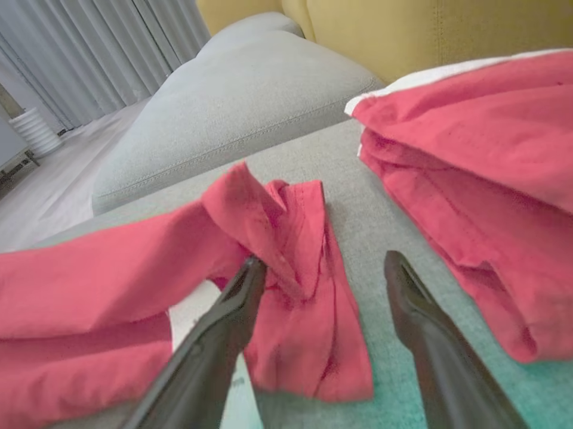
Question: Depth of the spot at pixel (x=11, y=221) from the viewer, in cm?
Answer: Approximately 175.0 cm.

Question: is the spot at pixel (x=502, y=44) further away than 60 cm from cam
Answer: no

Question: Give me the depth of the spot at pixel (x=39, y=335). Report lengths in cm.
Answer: It's 15.5 cm away.

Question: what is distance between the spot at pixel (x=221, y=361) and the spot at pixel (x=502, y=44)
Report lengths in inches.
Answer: Straight line: 19.7 in.

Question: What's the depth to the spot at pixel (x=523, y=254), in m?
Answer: Its depth is about 0.093 m.

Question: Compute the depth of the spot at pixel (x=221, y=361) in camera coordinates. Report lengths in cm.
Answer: The camera is 7.1 cm from the spot at pixel (x=221, y=361).

